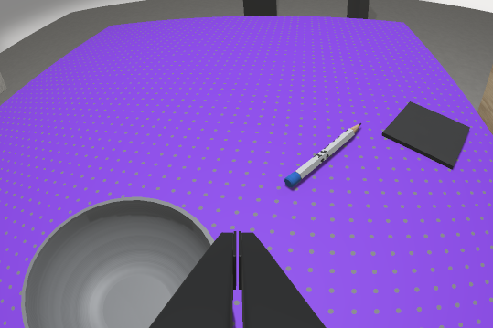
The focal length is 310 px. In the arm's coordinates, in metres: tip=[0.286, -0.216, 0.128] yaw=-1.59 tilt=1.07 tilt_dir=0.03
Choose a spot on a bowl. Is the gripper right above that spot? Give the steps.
Bowl: at (110, 270)
Where the gripper would land if lowered straight down: (249, 311)
Offset right in the picture ≈ -0.101 m
Offset up in the picture ≈ 0.025 m
Picture right, in the arm's axes = (cos(yaw), sin(yaw)) = (cos(-1.59), sin(-1.59)) = (-0.019, -1.000)
Picture up, in the arm's axes = (-sin(yaw), cos(yaw)) = (1.000, -0.019)
Move = offset right · picture right + offset up · picture up = -0.101 · (-0.019, -1.000) + 0.025 · (1.000, -0.019) = (0.027, 0.101) m
New position = tip + move = (0.286, -0.216) + (0.027, 0.101) = (0.313, -0.115) m
Distance to move = √(0.027² + 0.101²) = 0.105 m
Lined up (within 0.02 m)? 0.105 ≥ 0.02, so no
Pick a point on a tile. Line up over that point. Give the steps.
Tile: at (428, 133)
Where the gripper would land if lowered straight down: (249, 311)
Offset right in the picture ≈ 0.199 m
Offset up in the picture ≈ 0.159 m
Picture right, in the arm's axes = (cos(yaw), sin(yaw)) = (cos(-1.59), sin(-1.59)) = (-0.019, -1.000)
Picture up, in the arm's axes = (-sin(yaw), cos(yaw)) = (1.000, -0.019)
Move = offset right · picture right + offset up · picture up = 0.199 · (-0.019, -1.000) + 0.159 · (1.000, -0.019) = (0.155, -0.202) m
New position = tip + move = (0.286, -0.216) + (0.155, -0.202) = (0.441, -0.418) m
Distance to move = √(0.155² + (-0.202)²) = 0.255 m
Lined up to begin with (within 0.02 m)? 0.255 ≥ 0.02, so no
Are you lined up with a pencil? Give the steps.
Pencil: at (320, 157)
Where the gripper would land if lowered straight down: (249, 311)
Offset right in the picture ≈ 0.068 m
Offset up in the picture ≈ 0.133 m
Picture right, in the arm's axes = (cos(yaw), sin(yaw)) = (cos(-1.59), sin(-1.59)) = (-0.019, -1.000)
Picture up, in the arm's axes = (-sin(yaw), cos(yaw)) = (1.000, -0.019)
Move = offset right · picture right + offset up · picture up = 0.068 · (-0.019, -1.000) + 0.133 · (1.000, -0.019) = (0.132, -0.071) m
New position = tip + move = (0.286, -0.216) + (0.132, -0.071) = (0.418, -0.287) m
Distance to move = √(0.132² + (-0.071)²) = 0.150 m
Lined up (within 0.02 m)? 0.150 ≥ 0.02, so no
